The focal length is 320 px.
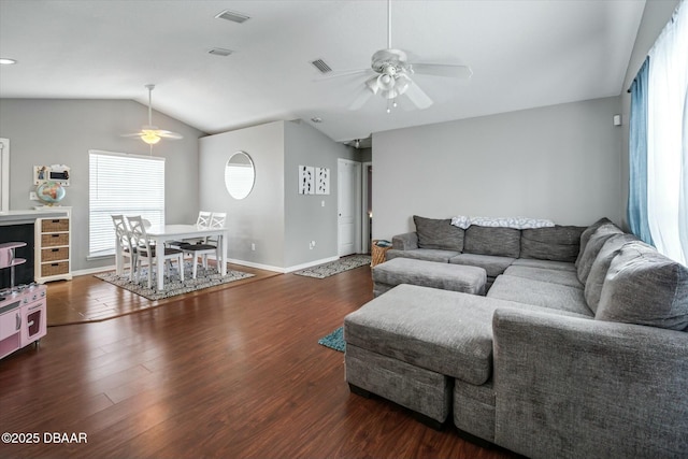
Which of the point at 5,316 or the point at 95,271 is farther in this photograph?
the point at 95,271

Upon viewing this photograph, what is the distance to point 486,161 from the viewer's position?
460 cm

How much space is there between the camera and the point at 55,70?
11.8 ft

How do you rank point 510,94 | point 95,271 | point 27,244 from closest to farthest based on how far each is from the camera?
point 27,244
point 510,94
point 95,271

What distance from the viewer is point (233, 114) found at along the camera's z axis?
5.42 meters

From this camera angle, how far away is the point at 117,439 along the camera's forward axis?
1.54 meters

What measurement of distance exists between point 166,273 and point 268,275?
1571 millimetres

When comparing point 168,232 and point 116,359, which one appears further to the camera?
point 168,232

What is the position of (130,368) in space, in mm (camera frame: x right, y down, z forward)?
(-1484, 964, 2205)

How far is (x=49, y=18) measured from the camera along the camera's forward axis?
2.63m

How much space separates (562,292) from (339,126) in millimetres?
4313

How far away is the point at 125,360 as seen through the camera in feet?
7.57

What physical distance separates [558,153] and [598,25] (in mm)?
1684

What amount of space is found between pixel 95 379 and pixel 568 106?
17.9ft

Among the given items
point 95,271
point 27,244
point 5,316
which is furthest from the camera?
point 95,271

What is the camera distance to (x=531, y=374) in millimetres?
1339

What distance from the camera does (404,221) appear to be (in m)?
5.38

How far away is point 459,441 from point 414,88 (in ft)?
7.27

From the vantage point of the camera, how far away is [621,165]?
12.0 feet

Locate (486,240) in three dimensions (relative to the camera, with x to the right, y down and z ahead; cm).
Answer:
(191, 14, 426)

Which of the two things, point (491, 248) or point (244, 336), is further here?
point (491, 248)

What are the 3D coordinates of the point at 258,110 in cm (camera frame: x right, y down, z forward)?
(-138, -192, 511)

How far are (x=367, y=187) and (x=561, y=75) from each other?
4.23 m
